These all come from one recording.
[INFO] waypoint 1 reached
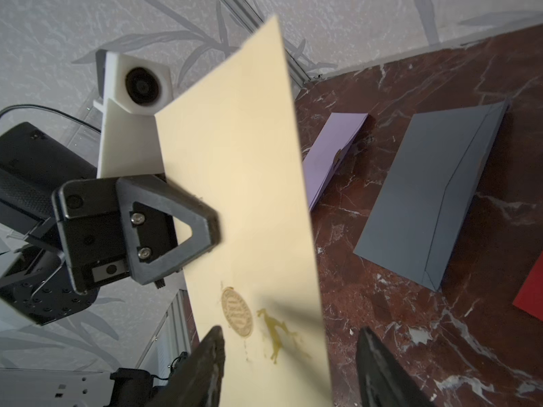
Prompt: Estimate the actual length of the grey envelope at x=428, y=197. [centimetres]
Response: 22.0cm

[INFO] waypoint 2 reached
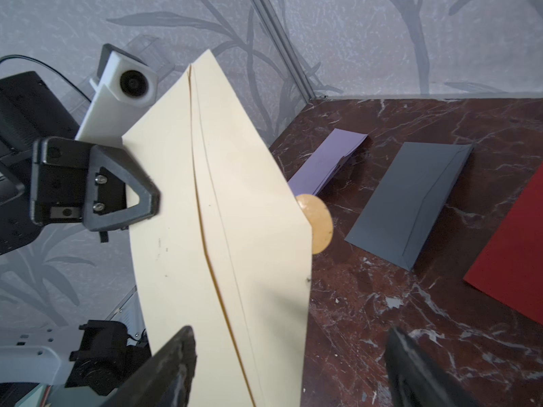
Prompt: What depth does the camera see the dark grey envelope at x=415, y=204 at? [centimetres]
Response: 36.0cm

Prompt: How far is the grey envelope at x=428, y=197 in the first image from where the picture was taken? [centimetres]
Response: 28.4cm

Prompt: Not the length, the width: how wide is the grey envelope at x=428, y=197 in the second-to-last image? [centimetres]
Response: 11.0cm

